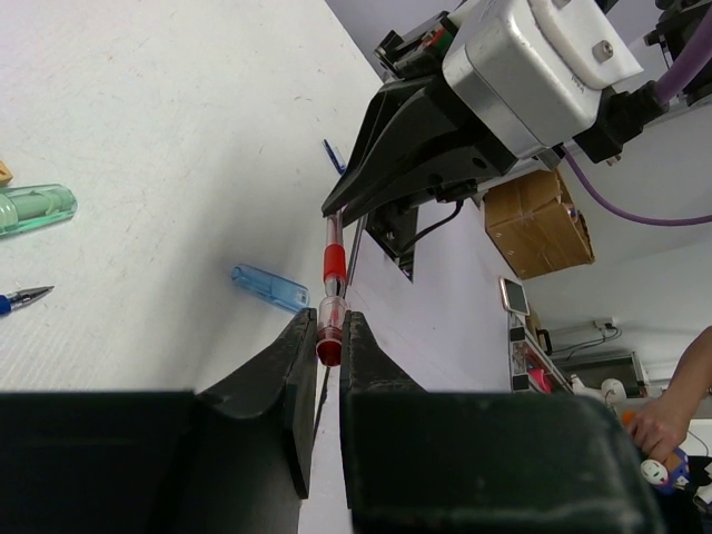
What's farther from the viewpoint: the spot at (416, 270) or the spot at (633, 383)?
The spot at (633, 383)

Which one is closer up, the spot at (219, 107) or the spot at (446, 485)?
The spot at (446, 485)

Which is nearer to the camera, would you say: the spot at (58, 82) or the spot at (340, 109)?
The spot at (58, 82)

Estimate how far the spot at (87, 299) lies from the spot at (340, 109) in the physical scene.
42.6 centimeters

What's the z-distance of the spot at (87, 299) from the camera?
27.1 centimeters

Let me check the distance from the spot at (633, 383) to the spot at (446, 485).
311.6 centimeters

